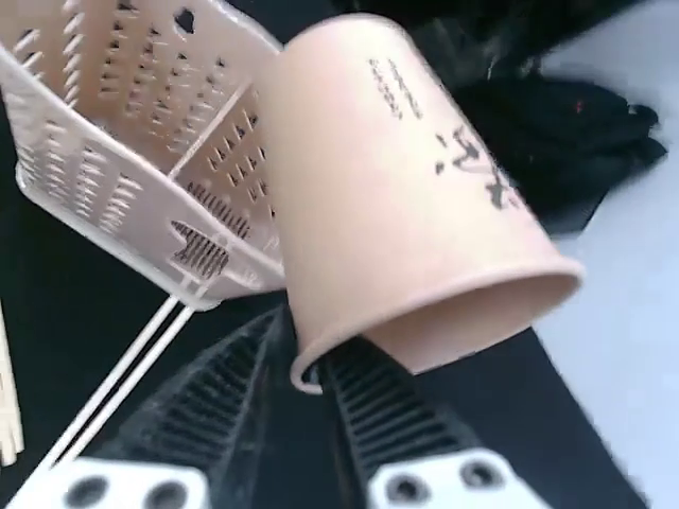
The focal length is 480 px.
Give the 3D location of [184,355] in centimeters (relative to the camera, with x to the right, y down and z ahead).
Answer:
(-9.8, 7.1, 31.5)

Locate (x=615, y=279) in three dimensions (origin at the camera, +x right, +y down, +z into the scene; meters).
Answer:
(0.482, 0.054, 0.826)

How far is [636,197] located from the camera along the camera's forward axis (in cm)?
87.7

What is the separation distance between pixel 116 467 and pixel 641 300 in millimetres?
883

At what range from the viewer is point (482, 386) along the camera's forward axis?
0.43 meters

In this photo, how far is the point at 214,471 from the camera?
81mm

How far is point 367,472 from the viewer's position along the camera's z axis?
3.22 inches

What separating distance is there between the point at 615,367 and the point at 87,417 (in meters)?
0.74

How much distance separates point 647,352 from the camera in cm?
72.5

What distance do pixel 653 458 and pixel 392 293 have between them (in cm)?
69.6

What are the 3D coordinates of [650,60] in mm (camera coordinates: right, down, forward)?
(623, -366, 944)

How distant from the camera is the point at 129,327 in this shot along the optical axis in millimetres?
303

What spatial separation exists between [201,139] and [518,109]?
0.93 m

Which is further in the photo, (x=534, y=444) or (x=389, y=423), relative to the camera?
(x=534, y=444)

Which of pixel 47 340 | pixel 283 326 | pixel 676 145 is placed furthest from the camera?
pixel 676 145

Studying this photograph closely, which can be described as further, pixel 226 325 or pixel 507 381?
pixel 507 381

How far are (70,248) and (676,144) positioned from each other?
96.1cm

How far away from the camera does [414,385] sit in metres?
0.10

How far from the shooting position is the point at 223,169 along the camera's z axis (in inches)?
13.27

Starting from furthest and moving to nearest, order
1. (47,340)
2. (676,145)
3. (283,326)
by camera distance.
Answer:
1. (676,145)
2. (47,340)
3. (283,326)

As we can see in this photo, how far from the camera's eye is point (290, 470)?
34.2 centimetres

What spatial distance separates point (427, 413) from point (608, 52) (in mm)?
1162

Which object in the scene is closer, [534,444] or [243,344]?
[243,344]
